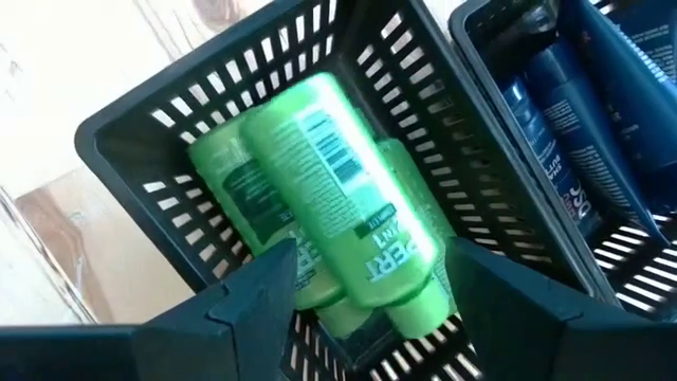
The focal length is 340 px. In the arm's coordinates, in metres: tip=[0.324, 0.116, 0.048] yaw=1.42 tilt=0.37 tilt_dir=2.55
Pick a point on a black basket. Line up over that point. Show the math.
Black basket: pixel (372, 41)
Going straight down, the gripper lands at: (372, 243)
Error right in the picture ≈ 0.006 m
Error up in the picture ≈ 0.077 m
Picture right, in the arm's axes = (cos(yaw), sin(yaw)) = (cos(1.42), sin(1.42)) = (0.150, 0.989)
Picture up, in the arm's axes = (-sin(yaw), cos(yaw)) = (-0.989, 0.150)
Move = error right * picture right + error up * picture up = 0.006 * (0.150, 0.989) + 0.077 * (-0.989, 0.150) = (-0.075, 0.017) m
New position = tip + move = (0.324, 0.116) + (-0.075, 0.017) = (0.249, 0.133) m
Distance to move = sqrt((-0.075)^2 + 0.017^2) = 0.077 m
Lined up to begin with (within 0.02 m)? 0.077 >= 0.02, so no
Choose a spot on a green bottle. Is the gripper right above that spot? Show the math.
Green bottle: pixel (311, 144)
Going straight down, the gripper lands at: (372, 243)
Error right in the picture ≈ -0.021 m
Error up in the picture ≈ 0.033 m
Picture right, in the arm's axes = (cos(yaw), sin(yaw)) = (cos(1.42), sin(1.42)) = (0.150, 0.989)
Picture up, in the arm's axes = (-sin(yaw), cos(yaw)) = (-0.989, 0.150)
Move = error right * picture right + error up * picture up = -0.021 * (0.150, 0.989) + 0.033 * (-0.989, 0.150) = (-0.036, -0.016) m
New position = tip + move = (0.324, 0.116) + (-0.036, -0.016) = (0.288, 0.100) m
Distance to move = sqrt((-0.036)^2 + (-0.016)^2) = 0.039 m
Lined up (within 0.02 m)? 0.039 >= 0.02, so no
